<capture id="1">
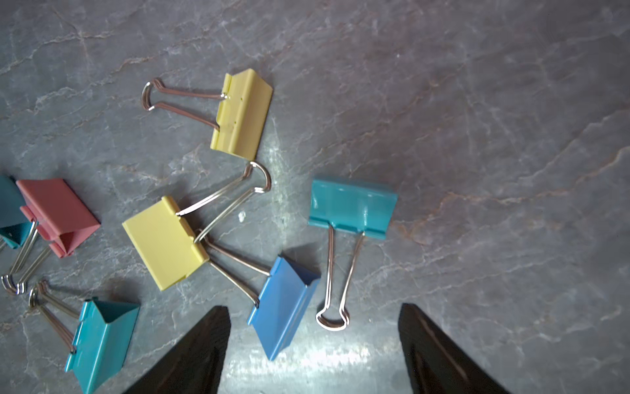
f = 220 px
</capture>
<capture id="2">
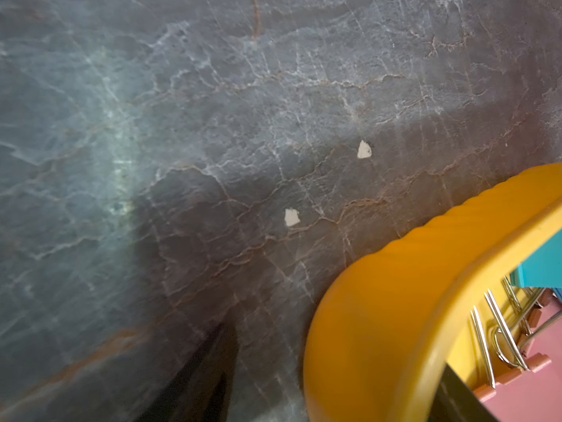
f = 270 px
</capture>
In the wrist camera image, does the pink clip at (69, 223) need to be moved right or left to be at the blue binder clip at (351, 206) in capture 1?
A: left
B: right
B

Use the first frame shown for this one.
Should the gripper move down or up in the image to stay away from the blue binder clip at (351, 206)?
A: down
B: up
A

